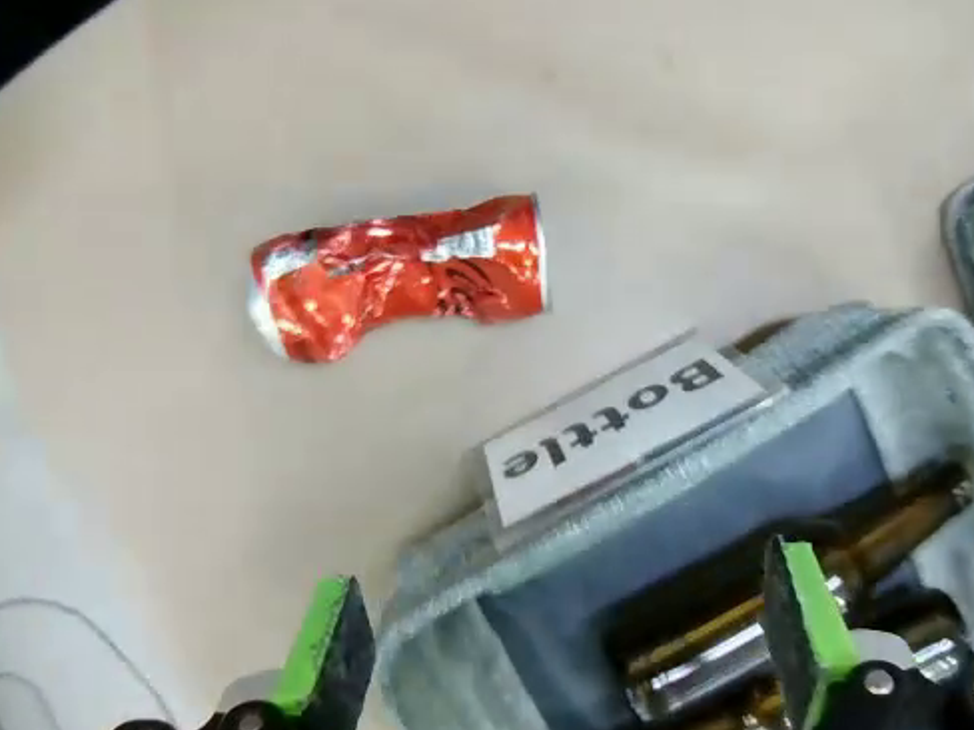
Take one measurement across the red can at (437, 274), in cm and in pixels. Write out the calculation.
Physical span ≈ 11.9 cm
Endpoints: (251, 307), (544, 256)
Apparent span = √((544 − 251)² + (307 − 256)²) = 297 px
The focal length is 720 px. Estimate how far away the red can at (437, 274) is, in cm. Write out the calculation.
Depth = focal length × physical span ÷ apparent span = 720 × 11.9 ÷ 297 = 28.8 cm
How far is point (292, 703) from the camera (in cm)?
10.0
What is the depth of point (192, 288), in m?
0.338
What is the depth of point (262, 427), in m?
0.337
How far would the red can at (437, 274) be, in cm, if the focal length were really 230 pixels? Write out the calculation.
Depth = focal length × physical span ÷ apparent span = 230 × 11.9 ÷ 297 = 9.2 cm
